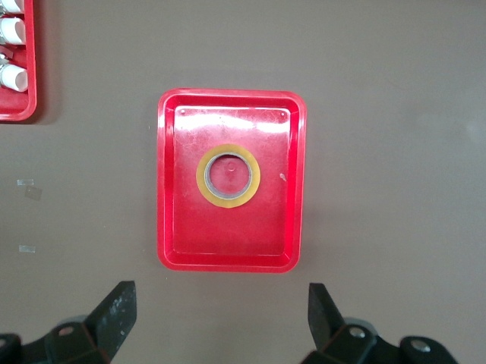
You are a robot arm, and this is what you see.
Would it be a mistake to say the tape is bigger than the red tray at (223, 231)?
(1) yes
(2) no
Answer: (1) yes
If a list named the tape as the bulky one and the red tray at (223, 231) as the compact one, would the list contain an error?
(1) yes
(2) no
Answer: (1) yes
